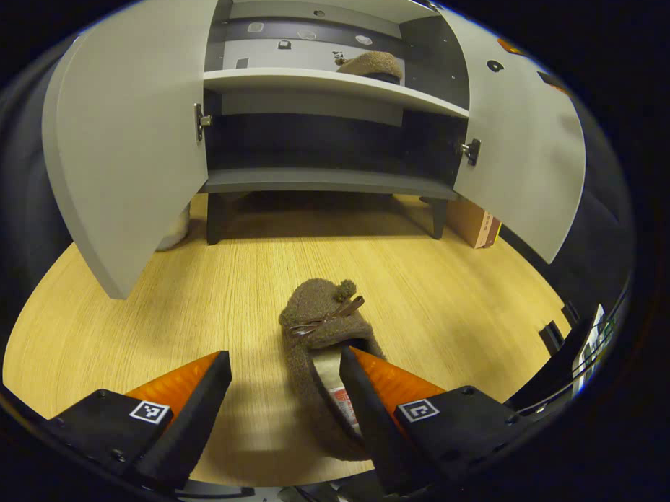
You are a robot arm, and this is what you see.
The spot at pixel column 240, row 221 has a depth from the camera of 45.8 cm.
The depth at the spot at pixel column 237, row 178 is 31.3 cm.
From the camera's viewpoint, the closer of the spot at pixel column 370, row 133 and the spot at pixel column 254, row 282 is the spot at pixel column 254, row 282.
Of the spot at pixel column 401, row 179 and the spot at pixel column 407, row 369, the camera is closer to the spot at pixel column 407, row 369.
From the lens, the spot at pixel column 113, row 341 is about 17.2 cm away.
The distance from the spot at pixel column 113, row 341 to the spot at pixel column 407, row 369 is 38.2 cm.
